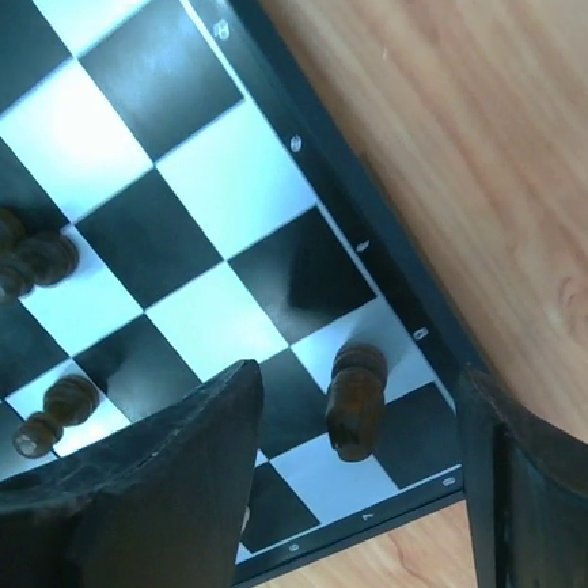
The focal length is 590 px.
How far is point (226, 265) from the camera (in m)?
0.17
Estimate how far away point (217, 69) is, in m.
0.14
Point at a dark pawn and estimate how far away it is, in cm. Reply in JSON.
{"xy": [71, 397], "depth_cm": 18.0}
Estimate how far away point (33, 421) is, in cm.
16.6
